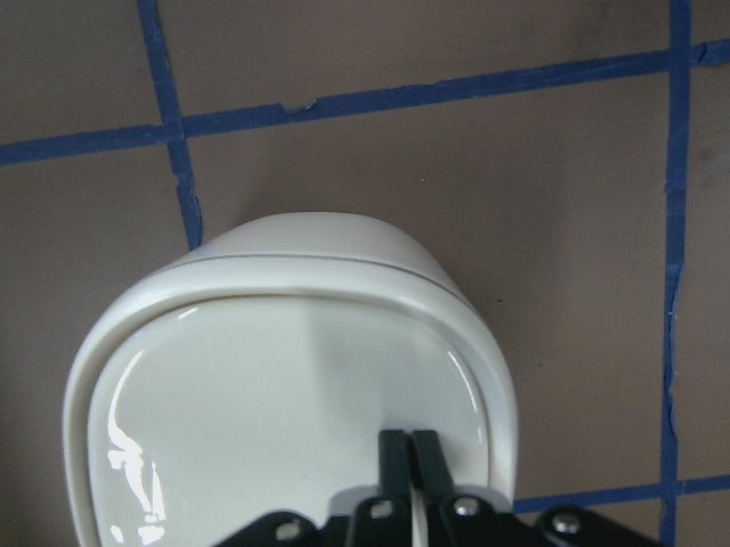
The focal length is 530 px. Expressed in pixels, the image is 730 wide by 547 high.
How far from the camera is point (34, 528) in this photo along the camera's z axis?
1.040ft

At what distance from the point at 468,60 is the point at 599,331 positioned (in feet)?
0.509

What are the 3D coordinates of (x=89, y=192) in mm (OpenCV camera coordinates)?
(-140, -39, 260)

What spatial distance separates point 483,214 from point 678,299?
0.376 feet

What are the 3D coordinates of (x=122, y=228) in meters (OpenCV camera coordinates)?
(-0.126, -0.021, 0.266)

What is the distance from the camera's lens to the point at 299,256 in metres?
0.149

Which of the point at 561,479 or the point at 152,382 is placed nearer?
the point at 152,382

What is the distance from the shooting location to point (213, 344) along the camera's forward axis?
15.0cm

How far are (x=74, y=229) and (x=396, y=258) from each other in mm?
170

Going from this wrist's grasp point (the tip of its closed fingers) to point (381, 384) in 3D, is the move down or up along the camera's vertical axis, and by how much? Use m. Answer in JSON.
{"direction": "up", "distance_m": 0.027}

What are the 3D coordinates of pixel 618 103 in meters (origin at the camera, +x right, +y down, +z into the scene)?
(0.118, -0.080, 0.250)

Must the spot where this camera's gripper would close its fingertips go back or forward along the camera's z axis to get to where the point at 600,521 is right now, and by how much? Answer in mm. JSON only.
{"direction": "back", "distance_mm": 53}

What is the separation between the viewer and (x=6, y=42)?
0.241m

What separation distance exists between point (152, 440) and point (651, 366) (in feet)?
0.832

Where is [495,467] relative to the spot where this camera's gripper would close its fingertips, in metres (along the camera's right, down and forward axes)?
(0.027, 0.000, 0.001)

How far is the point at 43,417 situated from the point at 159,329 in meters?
0.204

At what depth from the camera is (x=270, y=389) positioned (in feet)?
0.504

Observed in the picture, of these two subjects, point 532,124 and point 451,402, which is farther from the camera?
point 532,124

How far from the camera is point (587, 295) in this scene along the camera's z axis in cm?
27.6

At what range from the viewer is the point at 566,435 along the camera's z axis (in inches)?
11.71

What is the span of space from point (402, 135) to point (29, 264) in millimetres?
202

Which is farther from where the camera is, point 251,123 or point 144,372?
point 251,123

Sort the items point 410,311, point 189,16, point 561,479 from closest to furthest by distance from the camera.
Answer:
point 410,311, point 189,16, point 561,479

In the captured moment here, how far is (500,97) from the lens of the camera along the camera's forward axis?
24.9 cm

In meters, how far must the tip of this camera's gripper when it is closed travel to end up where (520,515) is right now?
0.190

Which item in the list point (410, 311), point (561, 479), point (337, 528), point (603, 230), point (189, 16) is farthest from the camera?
point (561, 479)

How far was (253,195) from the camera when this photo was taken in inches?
10.28
